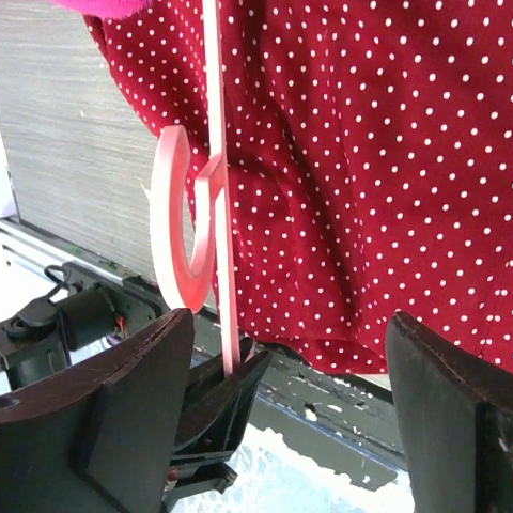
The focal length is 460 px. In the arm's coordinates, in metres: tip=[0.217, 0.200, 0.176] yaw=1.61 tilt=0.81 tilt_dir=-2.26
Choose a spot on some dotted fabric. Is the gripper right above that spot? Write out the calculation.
Dotted fabric: at (453, 130)
Going straight down, the gripper lands at: (456, 216)
Error right in the image ~ -0.008 m
Error up in the image ~ 0.046 m
Image right, in the arm's axes = (cos(yaw), sin(yaw)) = (cos(1.61), sin(1.61)) = (-0.039, 0.999)
Image up, in the arm's axes = (-sin(yaw), cos(yaw)) = (-0.999, -0.039)
Move = error right * image right + error up * image up = -0.008 * (-0.039, 0.999) + 0.046 * (-0.999, -0.039) = (-0.046, -0.010) m
Goal = tip + move = (0.217, 0.200) + (-0.046, -0.010) = (0.171, 0.190) m
Distance to move = sqrt((-0.046)**2 + (-0.010)**2) = 0.047 m
Lined up (within 0.02 m)? 0.047 >= 0.02, so no
